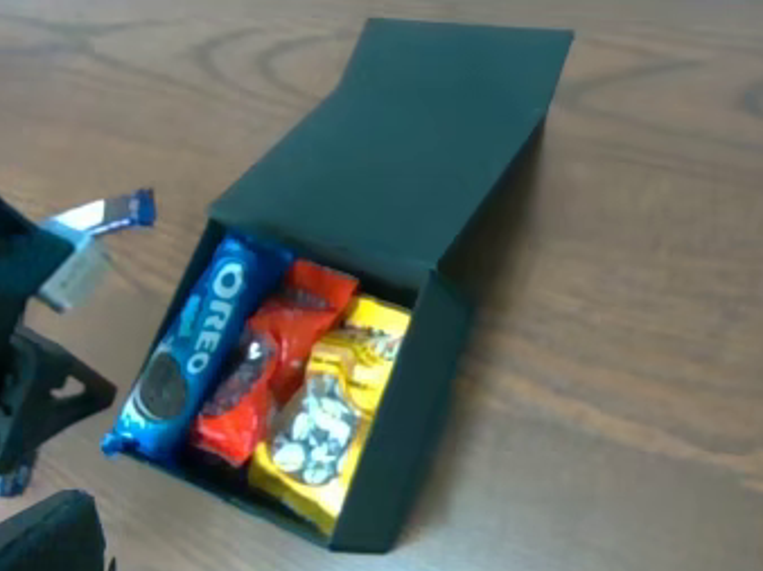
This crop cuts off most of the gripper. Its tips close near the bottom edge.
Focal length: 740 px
[request] How far must I translate sideways so my jaws align with the small packet at [308, 457]? [cm] Round it. Reply in plain English.
[reply] The sideways correction needed to align the end effector with the small packet at [308, 457] is 9 centimetres left.
[request] How far to go forward till I'm level with the small packet at [308, 457]? [cm] Round it. Reply in plain English.
[reply] The approach depth from the fingertips to the small packet at [308, 457] is about 32 centimetres.
